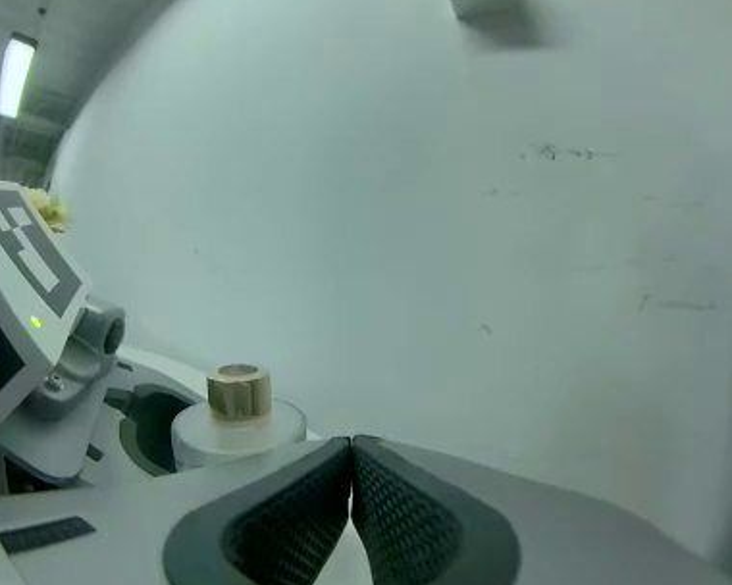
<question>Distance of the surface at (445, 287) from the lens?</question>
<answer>12.3 in</answer>
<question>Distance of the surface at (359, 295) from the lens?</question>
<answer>14.2 in</answer>
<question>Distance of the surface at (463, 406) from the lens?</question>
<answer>12.3 in</answer>
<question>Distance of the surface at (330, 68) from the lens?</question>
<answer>13.8 in</answer>
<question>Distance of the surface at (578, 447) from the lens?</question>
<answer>10.1 in</answer>
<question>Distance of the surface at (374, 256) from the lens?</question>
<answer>13.7 in</answer>
